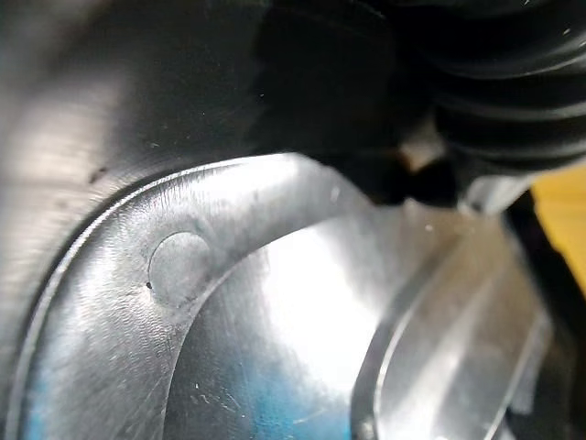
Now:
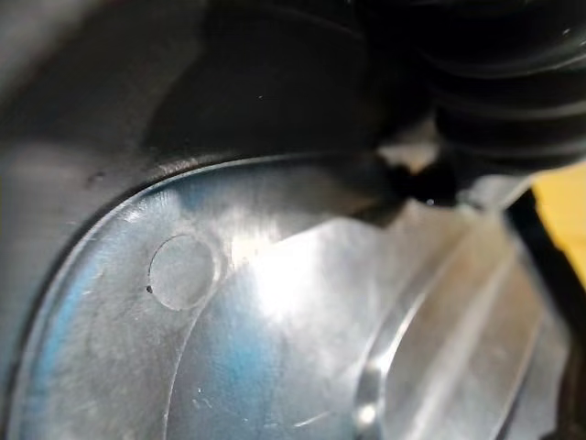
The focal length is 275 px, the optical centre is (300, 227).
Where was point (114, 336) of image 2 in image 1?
moved
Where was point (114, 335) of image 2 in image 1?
moved
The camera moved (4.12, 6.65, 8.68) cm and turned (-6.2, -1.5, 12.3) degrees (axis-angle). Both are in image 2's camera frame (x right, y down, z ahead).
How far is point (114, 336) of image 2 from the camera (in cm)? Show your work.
Same point in image 1: it moved, so can't triangulate
Estimated depth ≈ 5.3 cm
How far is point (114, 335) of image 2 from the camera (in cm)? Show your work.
Same point in image 1: it moved, so can't triangulate
Estimated depth ≈ 5.3 cm
